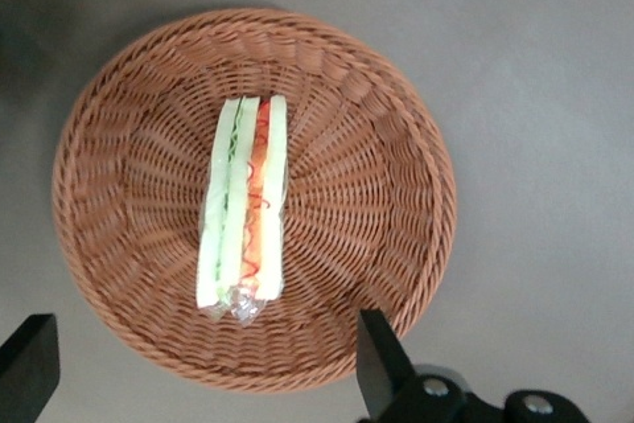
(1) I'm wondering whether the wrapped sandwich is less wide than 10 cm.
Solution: Yes.
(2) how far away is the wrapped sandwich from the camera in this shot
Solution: 31.5 cm.
